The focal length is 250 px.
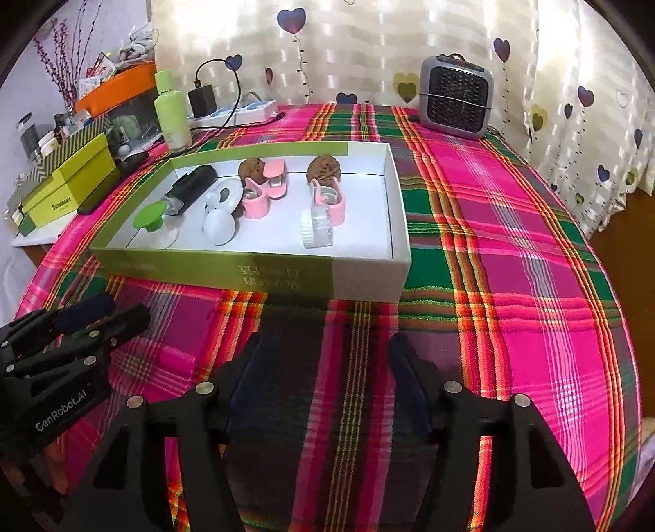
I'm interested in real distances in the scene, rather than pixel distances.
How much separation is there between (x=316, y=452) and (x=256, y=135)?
385 mm

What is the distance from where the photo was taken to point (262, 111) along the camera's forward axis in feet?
1.21

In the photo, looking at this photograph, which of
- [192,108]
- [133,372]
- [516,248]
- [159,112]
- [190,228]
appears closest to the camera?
[133,372]

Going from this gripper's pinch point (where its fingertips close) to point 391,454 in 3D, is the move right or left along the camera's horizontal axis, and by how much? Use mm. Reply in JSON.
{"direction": "right", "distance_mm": 28}

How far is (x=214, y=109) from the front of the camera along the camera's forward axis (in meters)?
0.41

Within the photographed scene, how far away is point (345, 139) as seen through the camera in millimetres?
295

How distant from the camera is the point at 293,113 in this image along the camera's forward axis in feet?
1.31

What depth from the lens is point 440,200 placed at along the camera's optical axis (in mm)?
201

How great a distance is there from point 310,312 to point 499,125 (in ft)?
2.13

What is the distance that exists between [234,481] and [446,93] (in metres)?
0.47

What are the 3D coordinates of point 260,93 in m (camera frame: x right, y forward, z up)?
(-0.153, 0.465, 0.425)

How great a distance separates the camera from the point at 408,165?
0.795ft

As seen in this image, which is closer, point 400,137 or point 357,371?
point 357,371

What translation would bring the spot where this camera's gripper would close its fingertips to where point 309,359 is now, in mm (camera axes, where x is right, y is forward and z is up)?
(-9, -7, -6)

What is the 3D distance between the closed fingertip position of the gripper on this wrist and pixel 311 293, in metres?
0.03

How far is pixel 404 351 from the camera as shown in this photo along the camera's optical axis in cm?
9.3

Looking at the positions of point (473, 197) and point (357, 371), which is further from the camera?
point (473, 197)

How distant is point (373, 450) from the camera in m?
0.09

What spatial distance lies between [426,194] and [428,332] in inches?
5.34

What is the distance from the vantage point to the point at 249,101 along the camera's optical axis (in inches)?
19.46

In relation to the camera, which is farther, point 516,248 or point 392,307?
point 516,248

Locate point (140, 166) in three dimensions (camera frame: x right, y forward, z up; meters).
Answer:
(-0.327, 0.325, 0.190)

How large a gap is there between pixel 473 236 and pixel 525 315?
74mm

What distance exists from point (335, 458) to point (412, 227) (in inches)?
6.28

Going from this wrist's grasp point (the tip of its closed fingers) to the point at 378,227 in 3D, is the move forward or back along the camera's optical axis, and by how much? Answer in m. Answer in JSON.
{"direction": "forward", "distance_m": 0.050}

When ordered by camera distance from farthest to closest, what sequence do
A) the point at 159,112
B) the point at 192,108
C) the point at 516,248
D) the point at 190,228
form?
the point at 192,108, the point at 159,112, the point at 190,228, the point at 516,248

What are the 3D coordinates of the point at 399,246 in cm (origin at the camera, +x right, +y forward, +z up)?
(4.3, 14.3, 1.6)
